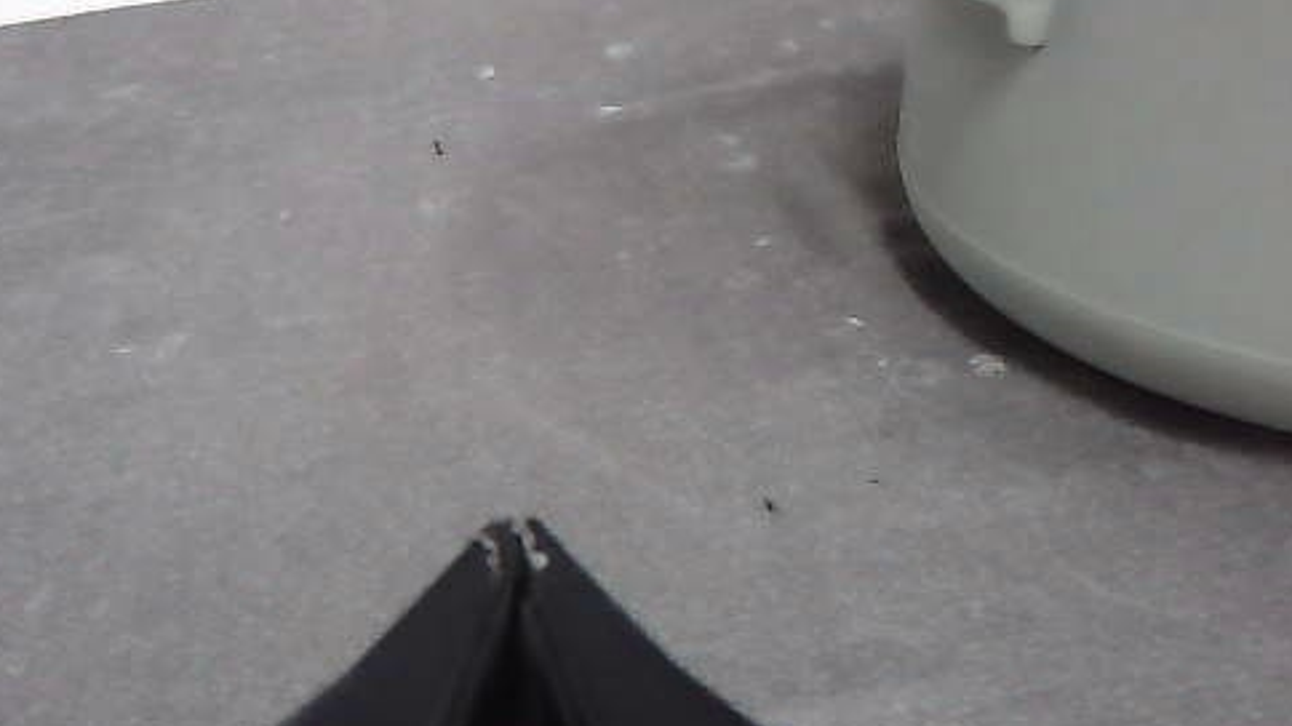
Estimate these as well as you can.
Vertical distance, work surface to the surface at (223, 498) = 0.0 cm
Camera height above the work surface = 21.9 cm
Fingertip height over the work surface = 12.5 cm
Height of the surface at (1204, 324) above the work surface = 4.3 cm
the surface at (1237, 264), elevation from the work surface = 6.1 cm
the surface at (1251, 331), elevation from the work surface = 4.5 cm
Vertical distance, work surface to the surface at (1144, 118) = 8.9 cm
